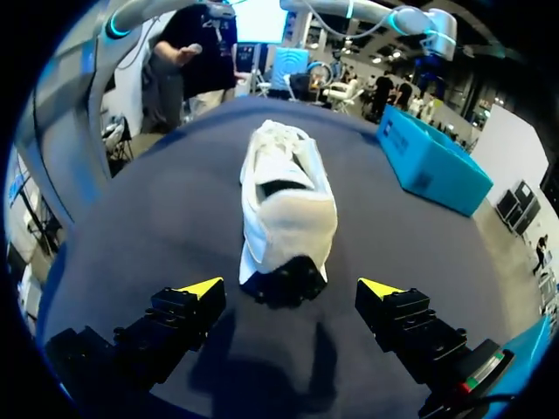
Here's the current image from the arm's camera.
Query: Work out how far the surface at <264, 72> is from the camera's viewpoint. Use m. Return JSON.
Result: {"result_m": 3.293}
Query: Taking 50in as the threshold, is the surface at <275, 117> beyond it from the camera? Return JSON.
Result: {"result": false}
